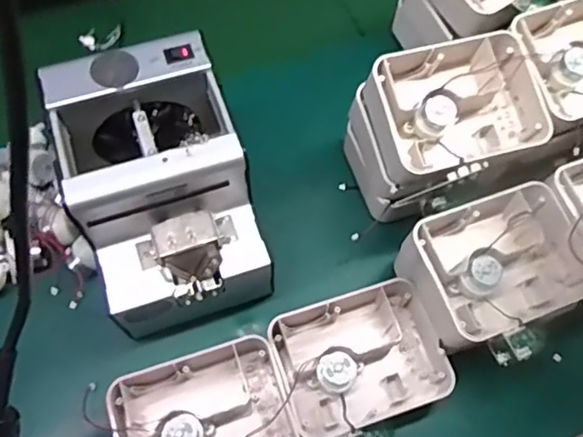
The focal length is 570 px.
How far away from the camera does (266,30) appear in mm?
708

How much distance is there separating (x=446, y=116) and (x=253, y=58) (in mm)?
339

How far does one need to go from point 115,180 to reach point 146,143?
43mm

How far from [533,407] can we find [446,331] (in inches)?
4.06

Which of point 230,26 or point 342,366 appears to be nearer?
point 342,366

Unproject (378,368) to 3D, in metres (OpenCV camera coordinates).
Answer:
(0.073, 0.124, 0.475)

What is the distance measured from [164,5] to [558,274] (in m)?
0.518

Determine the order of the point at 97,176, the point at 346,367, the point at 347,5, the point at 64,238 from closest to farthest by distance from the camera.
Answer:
1. the point at 97,176
2. the point at 346,367
3. the point at 64,238
4. the point at 347,5

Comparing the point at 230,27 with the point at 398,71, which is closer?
the point at 398,71

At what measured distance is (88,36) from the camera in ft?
2.102

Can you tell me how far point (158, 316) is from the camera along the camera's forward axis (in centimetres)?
44.3

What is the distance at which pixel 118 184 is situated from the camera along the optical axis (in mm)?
389

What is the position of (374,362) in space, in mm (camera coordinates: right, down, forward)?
(70, 120, 477)

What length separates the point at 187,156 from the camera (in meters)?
0.397

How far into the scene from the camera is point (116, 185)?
0.389 meters

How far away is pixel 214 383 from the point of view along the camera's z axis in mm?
474

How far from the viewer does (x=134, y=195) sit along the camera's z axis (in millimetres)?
393

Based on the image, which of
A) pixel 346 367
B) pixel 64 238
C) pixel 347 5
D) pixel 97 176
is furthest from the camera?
pixel 347 5

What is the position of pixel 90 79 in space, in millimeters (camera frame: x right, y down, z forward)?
(-147, -102, 422)

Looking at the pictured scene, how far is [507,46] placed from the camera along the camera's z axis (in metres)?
0.471

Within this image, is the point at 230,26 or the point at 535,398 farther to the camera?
the point at 230,26

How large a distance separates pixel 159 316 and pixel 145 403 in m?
0.076

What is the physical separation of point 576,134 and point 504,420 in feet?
0.779
